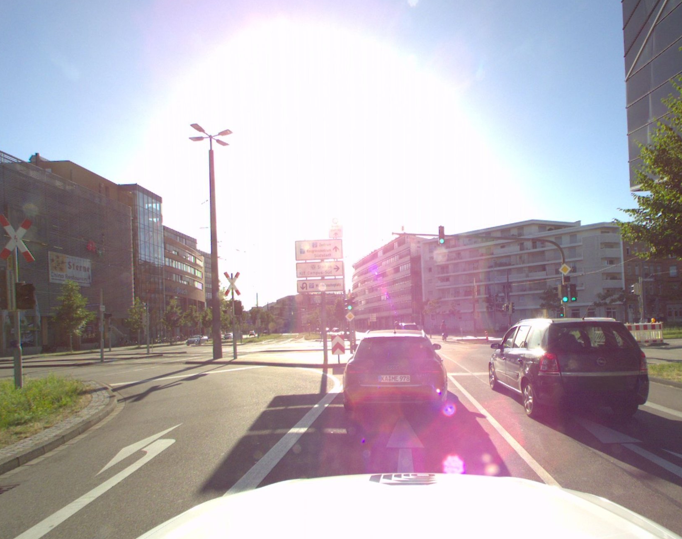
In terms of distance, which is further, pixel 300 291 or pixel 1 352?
pixel 1 352

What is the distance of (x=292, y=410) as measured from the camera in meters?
7.27

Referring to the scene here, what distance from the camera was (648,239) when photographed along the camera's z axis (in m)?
9.01

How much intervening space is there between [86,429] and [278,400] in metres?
3.26

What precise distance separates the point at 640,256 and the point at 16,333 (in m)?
64.2

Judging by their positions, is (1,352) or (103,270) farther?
(103,270)

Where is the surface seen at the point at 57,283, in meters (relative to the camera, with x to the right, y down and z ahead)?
(-36.88, 2.37, 59.40)

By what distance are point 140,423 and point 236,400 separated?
210 cm

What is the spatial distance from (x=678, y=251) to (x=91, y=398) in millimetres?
14199

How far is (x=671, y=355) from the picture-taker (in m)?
12.3

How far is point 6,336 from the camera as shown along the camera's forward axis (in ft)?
171

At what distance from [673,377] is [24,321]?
61.8 m

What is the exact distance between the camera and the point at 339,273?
1695 cm

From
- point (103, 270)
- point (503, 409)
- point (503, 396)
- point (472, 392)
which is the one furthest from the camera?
point (103, 270)

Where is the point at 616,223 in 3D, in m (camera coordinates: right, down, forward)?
(7.52, -1.25, 10.21)

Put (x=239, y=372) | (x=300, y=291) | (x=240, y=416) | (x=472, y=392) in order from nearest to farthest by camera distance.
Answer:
(x=240, y=416) → (x=472, y=392) → (x=239, y=372) → (x=300, y=291)

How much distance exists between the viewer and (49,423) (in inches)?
296

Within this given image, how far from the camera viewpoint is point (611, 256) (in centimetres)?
6743

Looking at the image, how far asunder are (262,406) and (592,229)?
263ft

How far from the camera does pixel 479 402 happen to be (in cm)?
713

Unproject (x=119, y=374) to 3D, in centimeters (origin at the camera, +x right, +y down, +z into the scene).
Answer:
(-904, 440, 1777)

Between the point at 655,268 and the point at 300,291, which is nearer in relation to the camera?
the point at 300,291

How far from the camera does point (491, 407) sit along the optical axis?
6.83 metres
